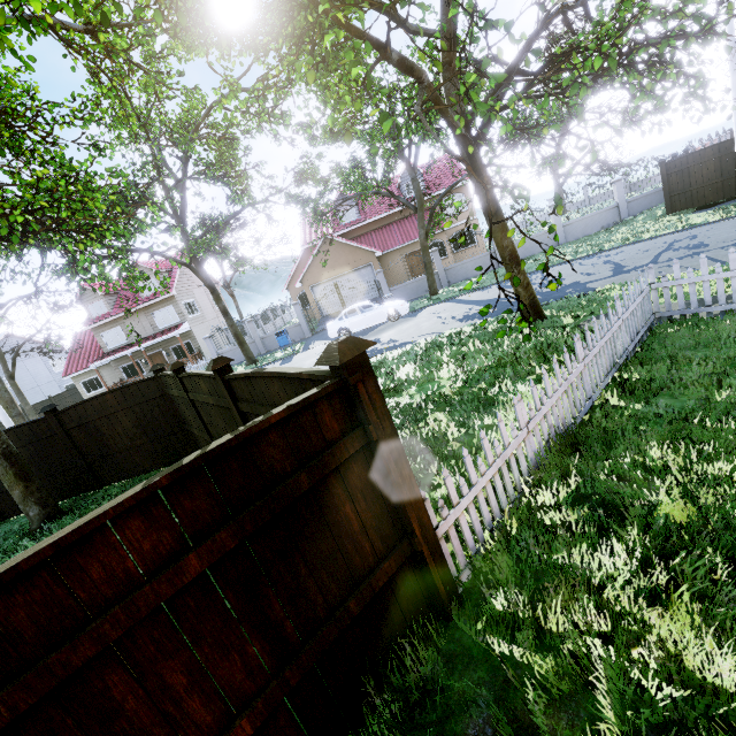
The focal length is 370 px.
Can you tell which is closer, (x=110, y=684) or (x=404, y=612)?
(x=110, y=684)

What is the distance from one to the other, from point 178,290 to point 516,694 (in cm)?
3319

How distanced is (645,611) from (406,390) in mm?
6378

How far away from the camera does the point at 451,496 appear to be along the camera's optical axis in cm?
330

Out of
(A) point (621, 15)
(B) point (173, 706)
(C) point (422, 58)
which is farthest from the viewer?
(A) point (621, 15)

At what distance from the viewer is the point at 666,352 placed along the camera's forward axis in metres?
5.91

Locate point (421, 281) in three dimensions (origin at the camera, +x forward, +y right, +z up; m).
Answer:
(23.64, 3.44, 5.58)

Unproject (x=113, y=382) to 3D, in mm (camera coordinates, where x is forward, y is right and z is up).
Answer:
(30656, -21220, -1198)

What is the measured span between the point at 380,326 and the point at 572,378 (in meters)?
15.0

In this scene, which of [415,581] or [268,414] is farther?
[415,581]

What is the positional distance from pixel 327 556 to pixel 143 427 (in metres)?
8.96

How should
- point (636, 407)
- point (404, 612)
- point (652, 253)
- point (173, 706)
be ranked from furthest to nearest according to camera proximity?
point (652, 253) > point (636, 407) > point (404, 612) > point (173, 706)

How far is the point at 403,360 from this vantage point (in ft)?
36.1

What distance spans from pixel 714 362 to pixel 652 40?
5.13 metres

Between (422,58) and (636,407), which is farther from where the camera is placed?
(636,407)

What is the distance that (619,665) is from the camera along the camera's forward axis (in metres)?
2.33

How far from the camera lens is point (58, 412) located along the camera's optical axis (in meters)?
9.51

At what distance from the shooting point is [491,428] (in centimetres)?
574

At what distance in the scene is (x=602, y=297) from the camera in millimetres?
10156

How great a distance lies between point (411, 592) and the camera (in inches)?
117

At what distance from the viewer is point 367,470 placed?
2709 millimetres

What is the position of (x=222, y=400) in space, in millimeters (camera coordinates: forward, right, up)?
(5363, -2120, -478)

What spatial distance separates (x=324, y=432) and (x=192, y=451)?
8536mm
